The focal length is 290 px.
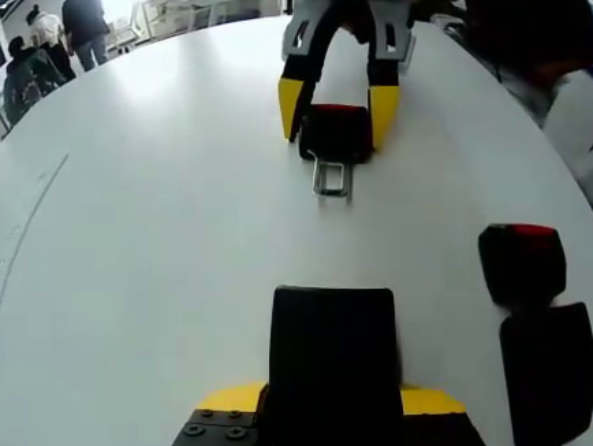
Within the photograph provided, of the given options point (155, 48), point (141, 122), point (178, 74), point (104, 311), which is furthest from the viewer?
point (155, 48)

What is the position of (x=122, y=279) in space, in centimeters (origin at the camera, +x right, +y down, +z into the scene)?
(-11.2, 3.3, 15.8)

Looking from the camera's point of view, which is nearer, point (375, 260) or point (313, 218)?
point (375, 260)

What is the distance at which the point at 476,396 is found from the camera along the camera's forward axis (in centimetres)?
10.0

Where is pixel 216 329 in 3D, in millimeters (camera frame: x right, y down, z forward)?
(-41, 53, 136)

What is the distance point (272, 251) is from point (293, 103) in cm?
11.4

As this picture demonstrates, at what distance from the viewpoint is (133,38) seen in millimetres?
2464

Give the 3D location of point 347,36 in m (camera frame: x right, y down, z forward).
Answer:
(0.070, -0.288, 0.372)

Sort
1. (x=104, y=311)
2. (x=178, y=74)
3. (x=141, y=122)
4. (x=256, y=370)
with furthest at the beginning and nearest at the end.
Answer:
(x=178, y=74)
(x=141, y=122)
(x=104, y=311)
(x=256, y=370)

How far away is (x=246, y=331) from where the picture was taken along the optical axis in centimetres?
13.4

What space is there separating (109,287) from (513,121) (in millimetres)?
383

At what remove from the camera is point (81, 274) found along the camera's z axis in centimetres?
16.4

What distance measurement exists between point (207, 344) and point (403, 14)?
255 millimetres

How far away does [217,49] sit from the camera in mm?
382

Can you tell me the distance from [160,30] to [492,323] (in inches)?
150.73

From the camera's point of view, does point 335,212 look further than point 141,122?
No

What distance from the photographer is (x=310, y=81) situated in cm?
20.4

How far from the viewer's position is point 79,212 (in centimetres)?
20.1

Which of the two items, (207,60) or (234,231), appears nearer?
(234,231)

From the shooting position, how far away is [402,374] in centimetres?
11.4

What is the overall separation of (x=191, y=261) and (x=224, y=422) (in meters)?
0.10

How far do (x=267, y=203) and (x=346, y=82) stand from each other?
173 millimetres

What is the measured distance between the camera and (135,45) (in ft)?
8.40
